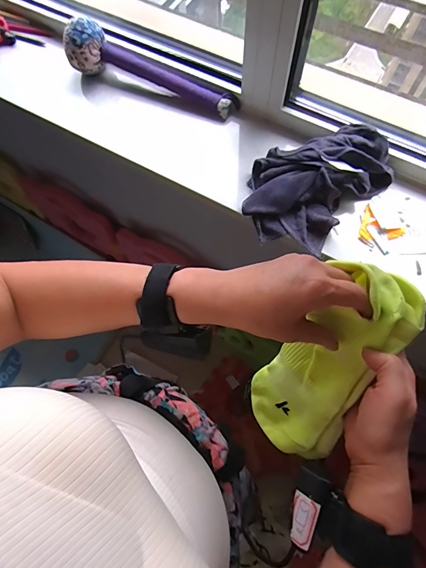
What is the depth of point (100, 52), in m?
0.541
